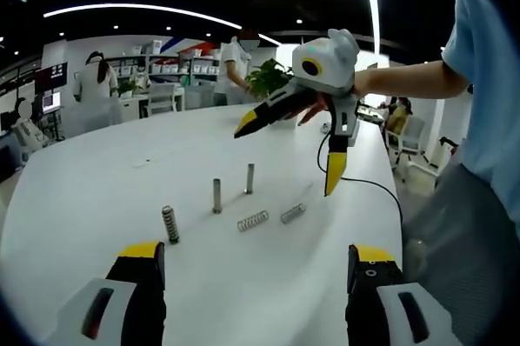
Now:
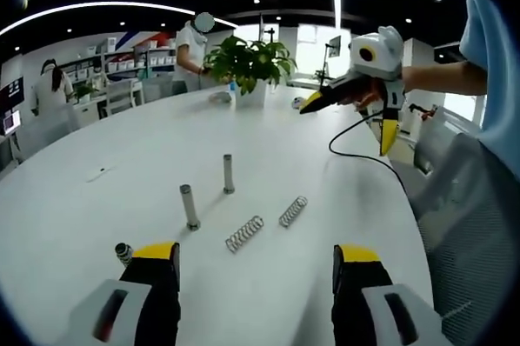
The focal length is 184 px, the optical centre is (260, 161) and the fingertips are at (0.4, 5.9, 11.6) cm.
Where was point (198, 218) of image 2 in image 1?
[221, 206]
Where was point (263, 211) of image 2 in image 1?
[270, 208]
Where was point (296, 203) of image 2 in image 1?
[297, 208]
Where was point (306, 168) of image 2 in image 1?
[315, 183]
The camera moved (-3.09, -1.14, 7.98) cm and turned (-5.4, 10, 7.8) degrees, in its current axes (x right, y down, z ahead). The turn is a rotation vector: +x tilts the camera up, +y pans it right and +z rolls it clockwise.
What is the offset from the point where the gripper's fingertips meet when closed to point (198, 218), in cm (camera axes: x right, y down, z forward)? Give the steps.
In image 1: (221, 206)
Lens distortion: too large to triangulate
Estimated depth ≈ 21.3 cm
Right of the camera ≈ -7.7 cm
Down from the camera ≈ 7.2 cm
Offset = (right, down, depth) − fingertips = (-7.7, 7.2, 21.3) − (0.4, 5.9, 11.6) = (-8.1, 1.3, 9.7) cm
Between the fingers? no
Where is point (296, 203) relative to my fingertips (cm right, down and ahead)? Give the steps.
In image 1: (297, 208)
Lens distortion: small
With the camera's turn undone = (297, 208) rotated by (5.4, -10, -7.8) degrees = (269, 186)
Shift in x = 269 − 296 = -27 px
Pixels from centre = 269 − 260 = 9 px
Depth = (focal length × move right − pixels from centre × move ahead) / shift = (184 × (-3.09) − 9 × 7.98) / (-27) = (-568.56 − 71.82) / (-27) = -640.38 / (-27) = 23.7 cm
Right of the camera ≈ 4.8 cm
Down from the camera ≈ 5.7 cm
Offset = (right, down, depth) − fingertips = (4.8, 5.7, 23.7) − (0.4, 5.9, 11.6) = (4.4, -0.2, 12.1) cm
Between the fingers? no
